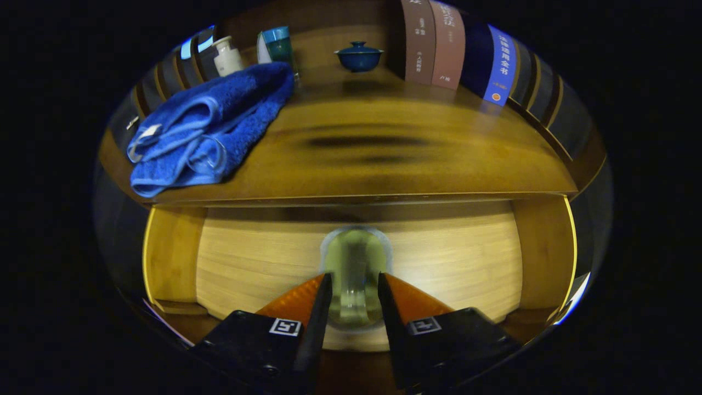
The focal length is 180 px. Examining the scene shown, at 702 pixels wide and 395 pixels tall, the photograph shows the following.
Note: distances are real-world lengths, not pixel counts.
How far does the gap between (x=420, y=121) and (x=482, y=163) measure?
0.198 feet

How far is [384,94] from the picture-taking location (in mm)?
148

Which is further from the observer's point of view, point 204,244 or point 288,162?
point 204,244

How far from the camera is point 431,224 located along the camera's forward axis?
189mm

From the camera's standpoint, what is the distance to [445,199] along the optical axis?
91 mm

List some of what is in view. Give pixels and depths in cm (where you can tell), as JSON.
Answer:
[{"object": "small white jar", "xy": [226, 55]}, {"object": "teal cup", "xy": [278, 46]}, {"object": "countertop", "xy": [383, 159], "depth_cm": 10.2}, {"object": "folded blue towel", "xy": [208, 127]}, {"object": "dark blue lidded bowl", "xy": [360, 56]}]

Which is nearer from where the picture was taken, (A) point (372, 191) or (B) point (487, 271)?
(A) point (372, 191)

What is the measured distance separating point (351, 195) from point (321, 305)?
7.6cm

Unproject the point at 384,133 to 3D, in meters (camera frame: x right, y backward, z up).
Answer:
(0.020, -0.114, 0.057)

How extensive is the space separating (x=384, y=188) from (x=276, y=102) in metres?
0.147

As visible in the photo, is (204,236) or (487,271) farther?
(204,236)

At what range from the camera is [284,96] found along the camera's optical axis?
0.490 ft

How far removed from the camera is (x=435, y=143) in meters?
0.108

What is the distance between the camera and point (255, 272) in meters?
0.177

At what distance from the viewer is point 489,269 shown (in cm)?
15.6

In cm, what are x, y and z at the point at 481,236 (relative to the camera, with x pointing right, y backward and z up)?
(15.3, -17.7, -4.4)

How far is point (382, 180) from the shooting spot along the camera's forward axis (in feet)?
0.310

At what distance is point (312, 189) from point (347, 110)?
9.3 centimetres
